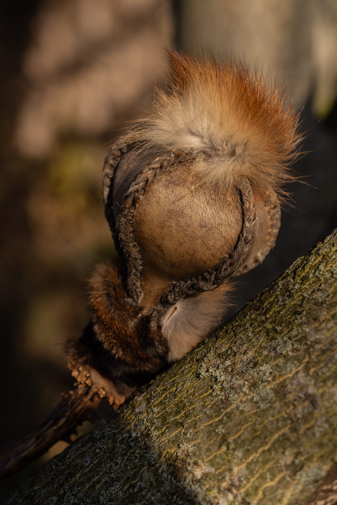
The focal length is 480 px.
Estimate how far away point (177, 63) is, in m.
0.237
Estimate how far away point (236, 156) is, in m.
0.220
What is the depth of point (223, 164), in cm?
21.9
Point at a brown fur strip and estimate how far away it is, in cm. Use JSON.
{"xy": [116, 331], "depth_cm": 26.6}
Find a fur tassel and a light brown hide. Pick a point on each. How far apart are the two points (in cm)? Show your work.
Fur tassel: pixel (224, 122), depth ≈ 21.8 cm
Light brown hide: pixel (183, 229), depth ≈ 21.9 cm
Difference in the image plane ≈ 5.1 cm
Depth difference = 21.9 - 21.8 = 0.1 cm
Distance = sqrt(difference in the image plane^2 + depth difference^2) = sqrt(5.1^2 + 0.1^2) = 5.1 cm
